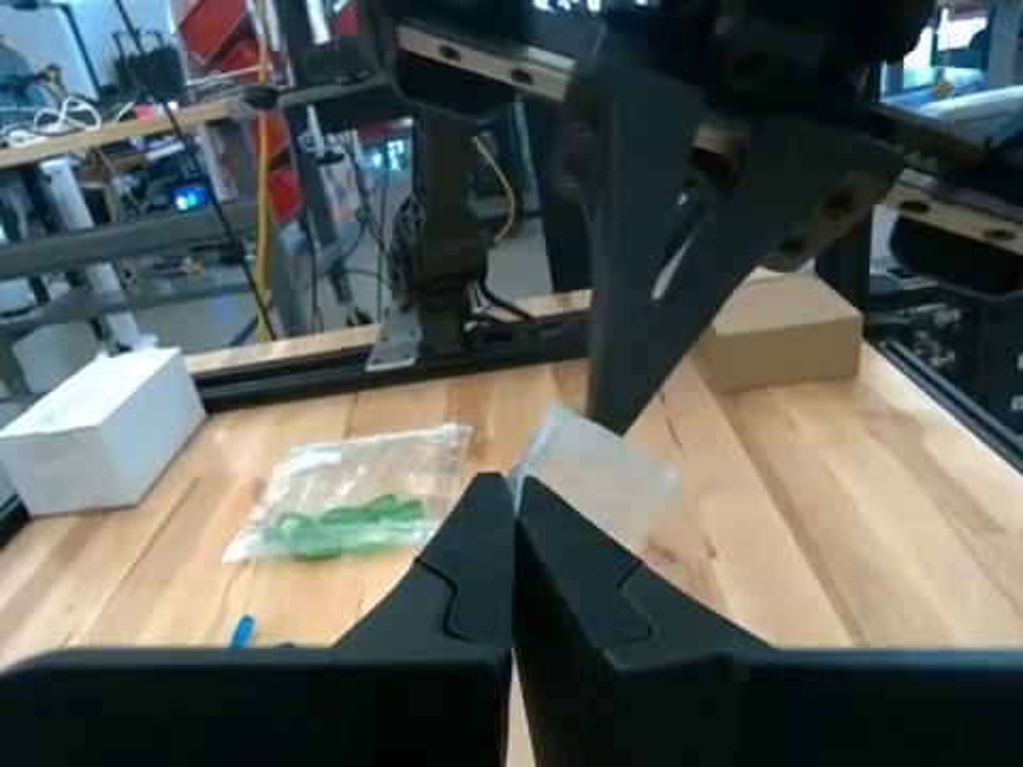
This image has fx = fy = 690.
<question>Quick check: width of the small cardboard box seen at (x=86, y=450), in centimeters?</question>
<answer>Maybe 17.7 centimeters.</answer>
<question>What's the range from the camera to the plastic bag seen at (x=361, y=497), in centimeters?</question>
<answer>That's 51.8 centimeters.</answer>
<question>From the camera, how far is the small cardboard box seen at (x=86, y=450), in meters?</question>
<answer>Maybe 0.556 meters.</answer>
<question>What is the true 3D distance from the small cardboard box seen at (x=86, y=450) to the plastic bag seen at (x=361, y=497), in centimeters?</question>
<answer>Approximately 23.3 centimeters.</answer>
